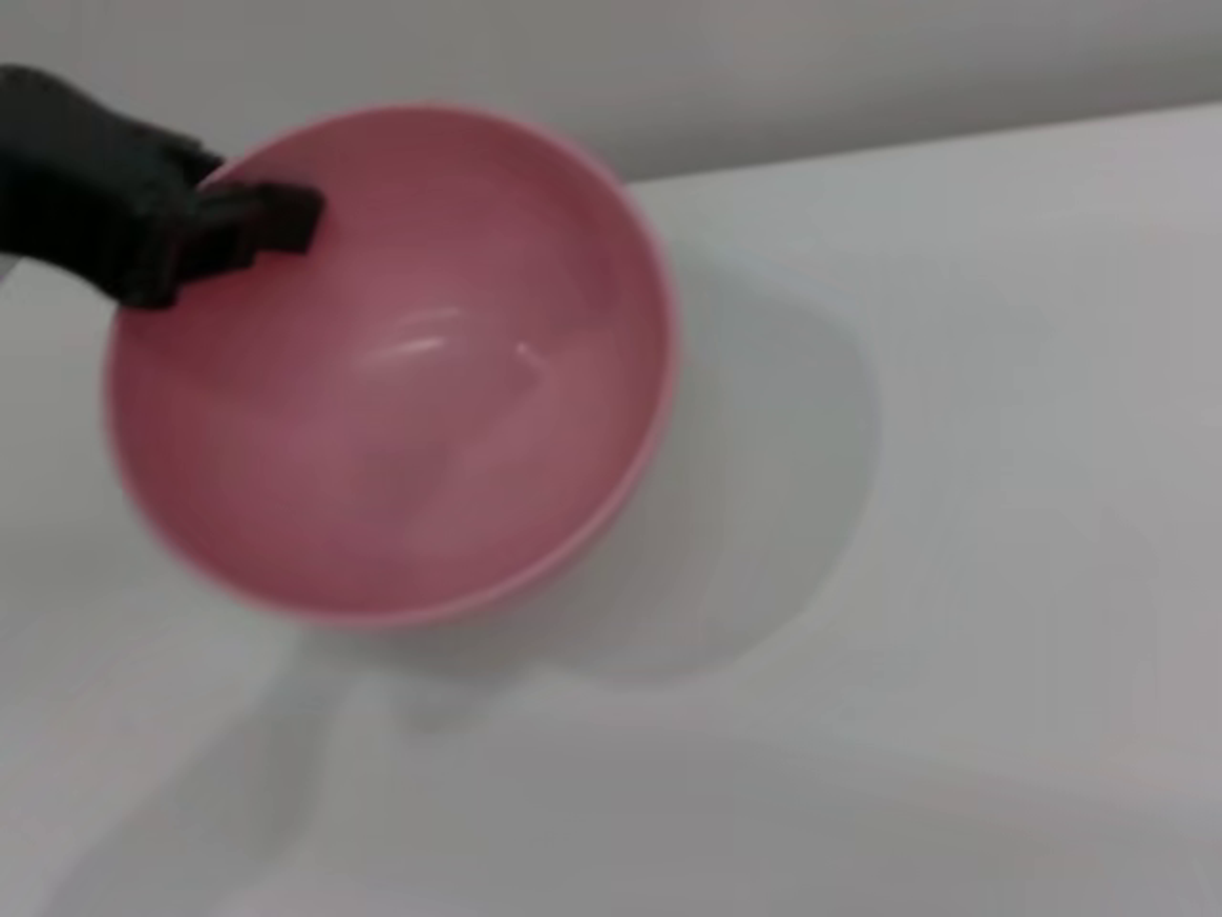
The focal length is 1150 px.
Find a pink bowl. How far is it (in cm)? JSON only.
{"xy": [379, 428], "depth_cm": 41.1}
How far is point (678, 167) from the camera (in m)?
0.543
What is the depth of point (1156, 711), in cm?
30.3
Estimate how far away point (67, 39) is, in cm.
57.5
